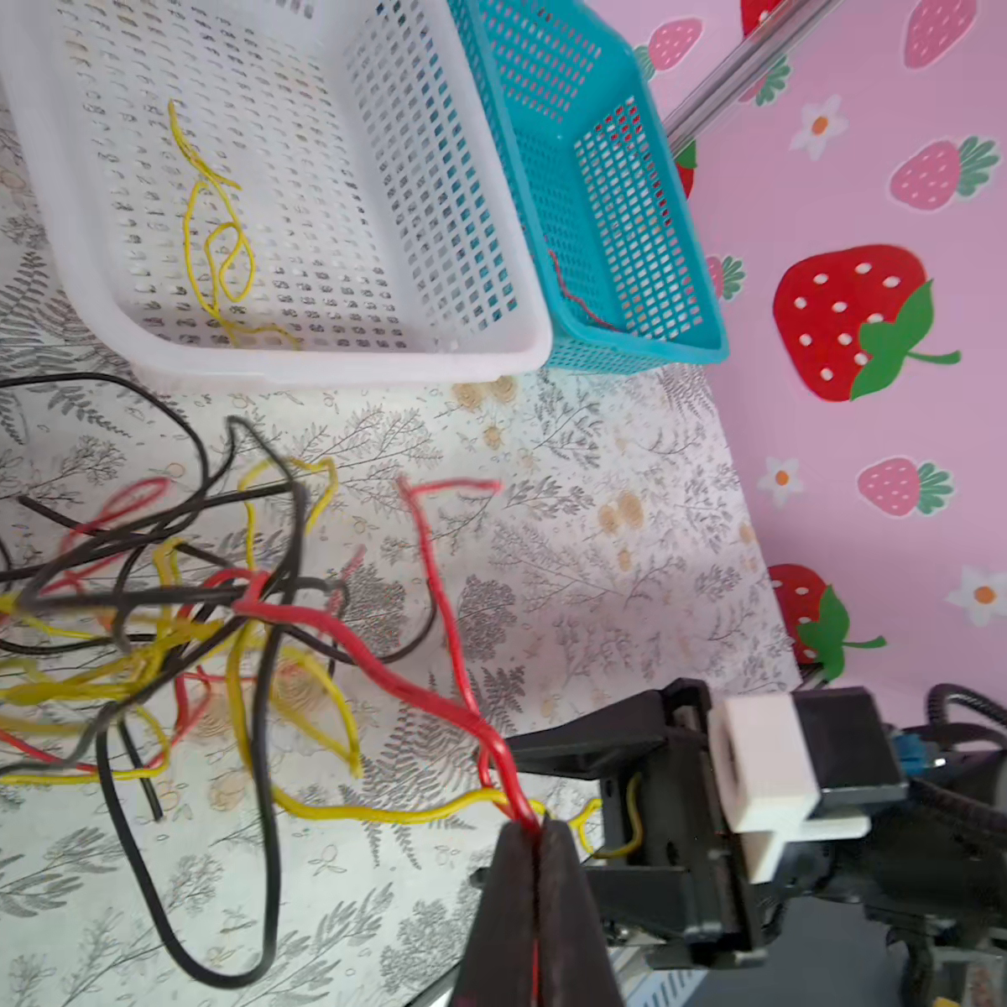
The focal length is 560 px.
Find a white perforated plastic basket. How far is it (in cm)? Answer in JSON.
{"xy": [327, 99], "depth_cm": 44.0}
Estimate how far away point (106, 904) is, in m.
0.25
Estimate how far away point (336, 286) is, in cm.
40.0
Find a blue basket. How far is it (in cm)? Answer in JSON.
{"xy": [590, 165], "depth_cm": 64.4}
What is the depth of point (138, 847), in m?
0.26
